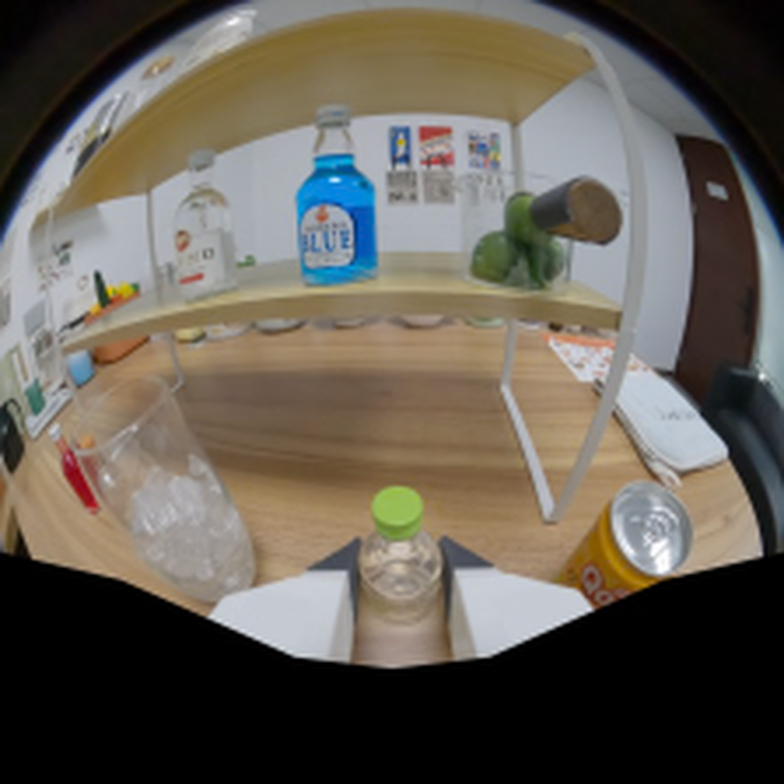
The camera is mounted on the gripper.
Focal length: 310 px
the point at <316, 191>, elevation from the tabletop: 21 cm.
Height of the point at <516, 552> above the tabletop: 0 cm.
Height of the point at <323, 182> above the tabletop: 21 cm.
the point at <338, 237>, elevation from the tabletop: 18 cm.
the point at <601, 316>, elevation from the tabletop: 15 cm.
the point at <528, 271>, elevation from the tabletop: 17 cm.
